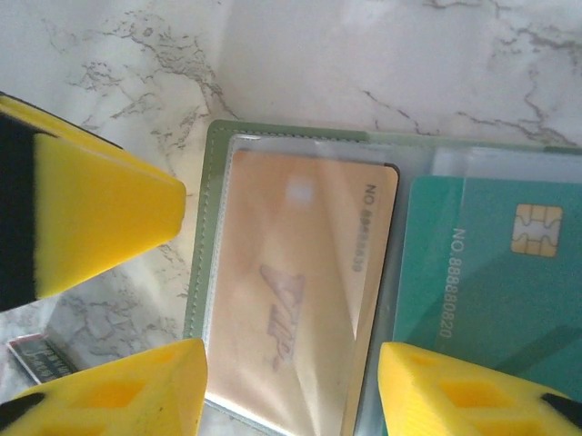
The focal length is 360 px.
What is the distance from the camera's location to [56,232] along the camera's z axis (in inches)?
2.93

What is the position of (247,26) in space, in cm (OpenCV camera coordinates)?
(-1.6, -7.1, 12.9)

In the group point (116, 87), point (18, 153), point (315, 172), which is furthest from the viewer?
point (116, 87)

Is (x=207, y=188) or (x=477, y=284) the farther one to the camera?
(x=207, y=188)

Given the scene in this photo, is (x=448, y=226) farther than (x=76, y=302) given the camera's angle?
No

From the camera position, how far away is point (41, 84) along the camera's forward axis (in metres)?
0.19

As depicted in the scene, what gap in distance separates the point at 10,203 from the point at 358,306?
0.09m

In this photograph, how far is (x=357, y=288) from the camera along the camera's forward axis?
3.97 inches

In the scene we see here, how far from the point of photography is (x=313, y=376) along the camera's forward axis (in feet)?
0.35

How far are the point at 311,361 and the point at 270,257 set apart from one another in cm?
3.4

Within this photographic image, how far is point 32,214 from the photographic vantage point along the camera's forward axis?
0.236ft

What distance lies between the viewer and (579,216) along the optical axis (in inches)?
2.91

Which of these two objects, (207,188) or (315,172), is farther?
(207,188)

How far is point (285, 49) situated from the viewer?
0.399ft

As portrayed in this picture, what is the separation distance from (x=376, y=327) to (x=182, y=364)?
0.05 meters

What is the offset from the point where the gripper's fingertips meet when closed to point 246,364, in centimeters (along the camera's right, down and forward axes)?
(-1.5, 1.2, 2.6)

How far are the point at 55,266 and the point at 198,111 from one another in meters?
0.09

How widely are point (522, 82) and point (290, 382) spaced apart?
0.11m

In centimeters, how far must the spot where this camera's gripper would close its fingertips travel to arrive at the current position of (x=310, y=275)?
2.5

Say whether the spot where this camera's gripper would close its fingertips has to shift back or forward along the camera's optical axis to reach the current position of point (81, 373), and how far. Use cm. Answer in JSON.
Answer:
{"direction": "back", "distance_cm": 2.2}

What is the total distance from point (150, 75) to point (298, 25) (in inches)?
2.82

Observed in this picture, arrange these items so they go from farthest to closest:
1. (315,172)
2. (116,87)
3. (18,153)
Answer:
(116,87)
(315,172)
(18,153)

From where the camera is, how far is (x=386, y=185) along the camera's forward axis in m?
0.10

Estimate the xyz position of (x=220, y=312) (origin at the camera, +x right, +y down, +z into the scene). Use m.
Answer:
(-0.024, 0.032, 0.125)

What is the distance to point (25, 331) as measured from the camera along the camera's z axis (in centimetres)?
20.5

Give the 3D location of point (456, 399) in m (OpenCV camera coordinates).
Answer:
(0.033, 0.035, 0.070)

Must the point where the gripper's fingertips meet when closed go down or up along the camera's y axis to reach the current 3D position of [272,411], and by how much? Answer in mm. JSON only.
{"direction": "down", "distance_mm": 26}
